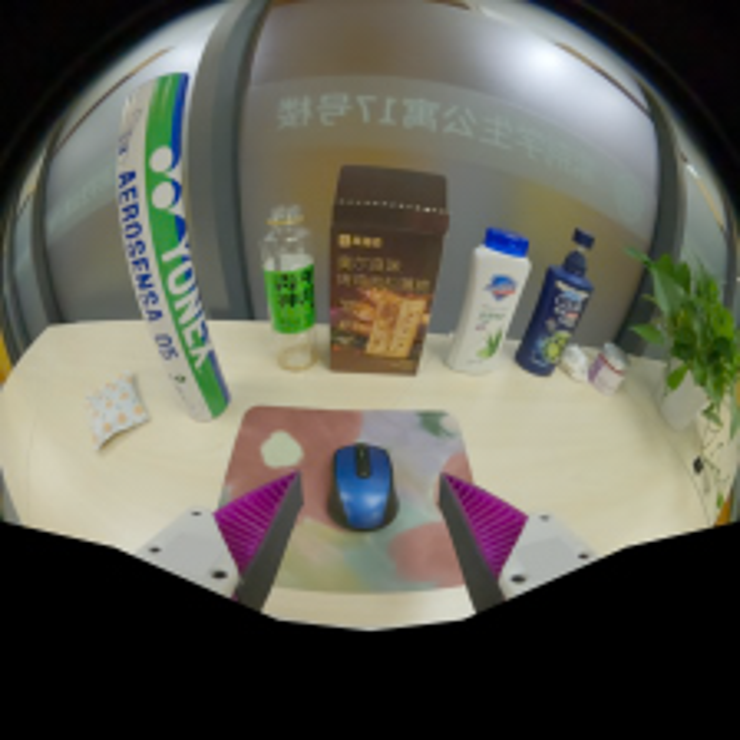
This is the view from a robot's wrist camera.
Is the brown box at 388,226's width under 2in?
no

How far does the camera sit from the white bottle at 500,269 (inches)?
11.7in

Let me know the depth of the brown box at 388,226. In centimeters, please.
26.0cm

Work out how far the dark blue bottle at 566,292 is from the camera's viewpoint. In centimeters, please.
31.4cm

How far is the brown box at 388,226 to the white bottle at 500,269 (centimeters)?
14.1cm

